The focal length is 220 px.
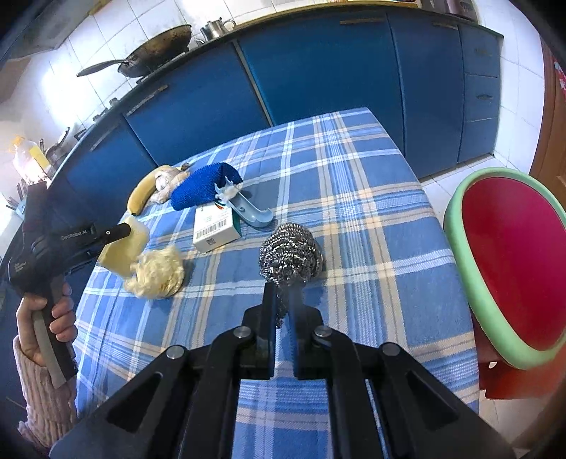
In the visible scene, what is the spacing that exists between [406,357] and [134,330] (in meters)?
0.255

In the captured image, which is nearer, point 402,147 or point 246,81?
point 246,81

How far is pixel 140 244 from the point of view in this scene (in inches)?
9.82

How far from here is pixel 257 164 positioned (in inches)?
11.90

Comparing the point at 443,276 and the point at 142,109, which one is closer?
the point at 443,276

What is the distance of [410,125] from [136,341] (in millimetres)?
940

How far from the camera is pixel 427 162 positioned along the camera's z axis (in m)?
0.769

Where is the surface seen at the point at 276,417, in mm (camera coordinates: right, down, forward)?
(-4, 120, 103)

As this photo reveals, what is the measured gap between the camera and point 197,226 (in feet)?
0.750

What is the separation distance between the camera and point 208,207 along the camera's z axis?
9.60 inches

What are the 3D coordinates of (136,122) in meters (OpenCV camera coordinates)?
(-0.428, -0.329, 0.473)

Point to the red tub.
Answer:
(512, 261)

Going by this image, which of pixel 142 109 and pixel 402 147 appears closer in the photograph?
pixel 142 109

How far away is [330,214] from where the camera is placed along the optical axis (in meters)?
0.199

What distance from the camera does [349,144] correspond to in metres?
0.265

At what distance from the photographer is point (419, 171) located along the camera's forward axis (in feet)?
2.628

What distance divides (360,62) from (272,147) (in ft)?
1.515

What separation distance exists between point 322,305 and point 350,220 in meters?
0.081
